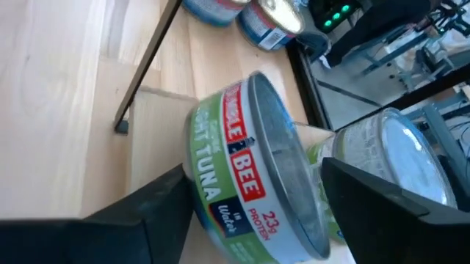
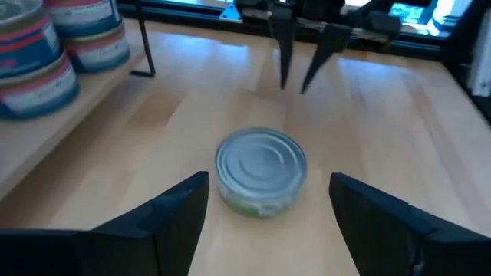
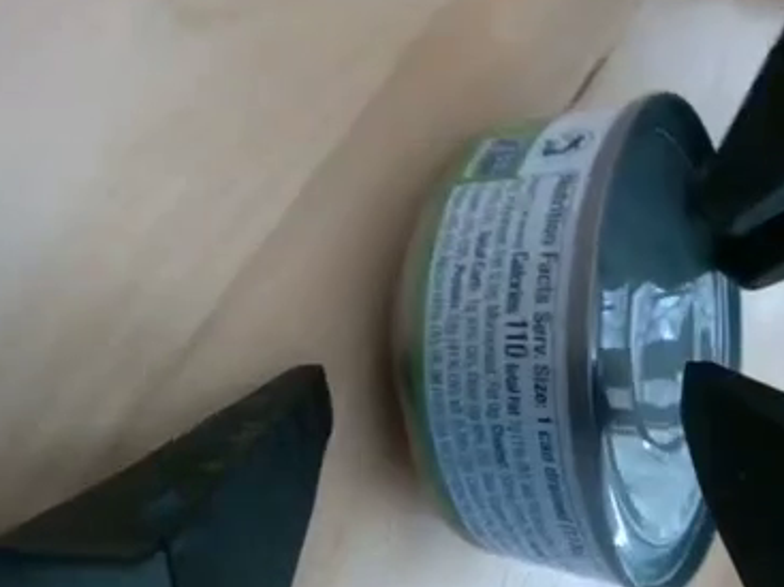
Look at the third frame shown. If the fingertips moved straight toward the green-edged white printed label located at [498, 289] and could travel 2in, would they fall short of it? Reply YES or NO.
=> NO
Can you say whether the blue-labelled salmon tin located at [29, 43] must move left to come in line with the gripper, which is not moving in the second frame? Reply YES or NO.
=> NO
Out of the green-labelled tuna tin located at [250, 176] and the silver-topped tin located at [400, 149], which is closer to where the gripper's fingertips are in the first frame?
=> green-labelled tuna tin
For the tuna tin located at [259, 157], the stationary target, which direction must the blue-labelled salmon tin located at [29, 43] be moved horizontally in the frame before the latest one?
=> right
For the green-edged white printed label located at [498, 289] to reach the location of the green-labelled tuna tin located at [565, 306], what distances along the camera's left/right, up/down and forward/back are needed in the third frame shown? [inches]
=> right: 0.3; down: 0.1; back: 0.2
